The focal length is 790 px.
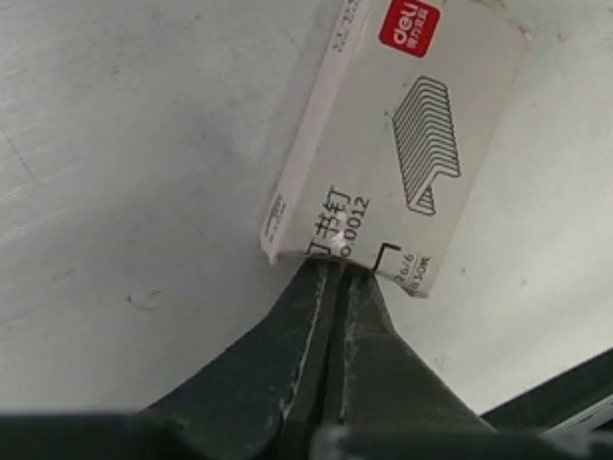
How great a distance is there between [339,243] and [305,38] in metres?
0.037

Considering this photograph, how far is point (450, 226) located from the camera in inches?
5.41

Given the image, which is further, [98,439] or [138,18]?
[138,18]

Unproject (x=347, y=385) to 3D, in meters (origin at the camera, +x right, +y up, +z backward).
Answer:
(0.005, -0.017, -0.086)

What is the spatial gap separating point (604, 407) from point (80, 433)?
186 mm

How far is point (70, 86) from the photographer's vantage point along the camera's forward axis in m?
0.128

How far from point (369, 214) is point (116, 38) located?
5.0cm

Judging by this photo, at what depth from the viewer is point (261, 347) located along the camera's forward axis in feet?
0.327

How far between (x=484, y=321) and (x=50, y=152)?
0.313ft

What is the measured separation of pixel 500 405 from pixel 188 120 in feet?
0.324

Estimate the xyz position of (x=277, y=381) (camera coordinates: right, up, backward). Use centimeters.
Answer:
(-0.3, -1.7, -8.8)

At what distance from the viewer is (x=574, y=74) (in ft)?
0.514

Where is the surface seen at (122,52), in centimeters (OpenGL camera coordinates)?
(-3.0, 2.9, -12.8)

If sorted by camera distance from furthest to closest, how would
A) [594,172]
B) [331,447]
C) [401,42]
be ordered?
[594,172]
[401,42]
[331,447]

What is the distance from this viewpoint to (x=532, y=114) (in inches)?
6.16

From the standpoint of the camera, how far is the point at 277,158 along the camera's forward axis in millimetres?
143

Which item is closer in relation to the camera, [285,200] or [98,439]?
[98,439]

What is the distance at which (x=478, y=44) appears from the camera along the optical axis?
5.03 inches

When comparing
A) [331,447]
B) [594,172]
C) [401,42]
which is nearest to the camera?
[331,447]

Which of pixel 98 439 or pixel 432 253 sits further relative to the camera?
pixel 432 253

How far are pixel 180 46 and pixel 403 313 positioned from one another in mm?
70

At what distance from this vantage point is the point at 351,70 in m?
0.125

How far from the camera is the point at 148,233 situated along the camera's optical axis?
0.140 metres
